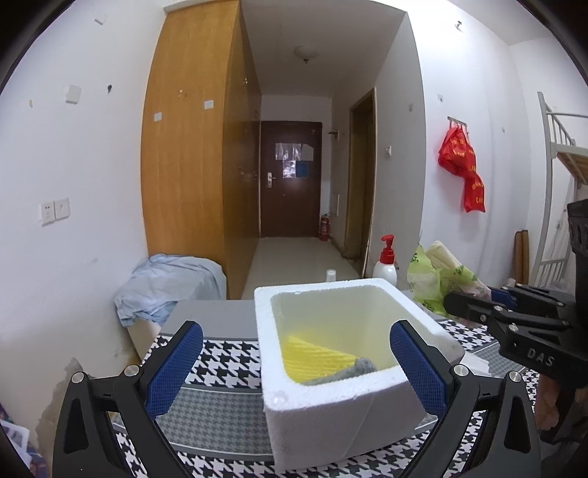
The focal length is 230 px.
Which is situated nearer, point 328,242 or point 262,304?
point 262,304

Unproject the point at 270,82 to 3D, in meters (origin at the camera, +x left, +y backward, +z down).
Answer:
(0.377, -2.643, -2.593)

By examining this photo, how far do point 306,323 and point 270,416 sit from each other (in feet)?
0.550

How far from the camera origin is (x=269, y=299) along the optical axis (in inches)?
9.81

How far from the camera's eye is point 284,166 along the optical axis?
11.835 ft

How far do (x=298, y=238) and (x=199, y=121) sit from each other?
2912 millimetres

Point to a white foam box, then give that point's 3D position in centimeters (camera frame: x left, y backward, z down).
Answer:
(330, 400), at (-2.3, -12.4, 9.3)

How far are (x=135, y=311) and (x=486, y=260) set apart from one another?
255.4 cm

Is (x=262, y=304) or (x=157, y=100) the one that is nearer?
(x=262, y=304)

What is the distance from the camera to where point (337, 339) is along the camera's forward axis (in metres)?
0.301

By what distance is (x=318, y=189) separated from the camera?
3.780 m

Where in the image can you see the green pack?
[441,279]

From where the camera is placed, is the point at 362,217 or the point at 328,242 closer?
the point at 362,217

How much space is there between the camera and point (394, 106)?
1421 millimetres

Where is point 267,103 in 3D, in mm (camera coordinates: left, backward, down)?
(481, -3220, -2592)

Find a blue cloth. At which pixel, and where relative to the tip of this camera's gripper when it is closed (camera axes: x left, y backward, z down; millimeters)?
[165,287], offset (690, -924, 133)

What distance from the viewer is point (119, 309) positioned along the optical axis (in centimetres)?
89.9

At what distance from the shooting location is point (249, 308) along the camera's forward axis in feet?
1.705

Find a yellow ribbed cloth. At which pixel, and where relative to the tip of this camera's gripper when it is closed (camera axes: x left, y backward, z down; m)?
(312, 356), offset (-0.022, -0.142, 0.095)

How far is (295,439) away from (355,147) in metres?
2.899

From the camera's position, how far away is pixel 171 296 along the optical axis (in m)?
0.991
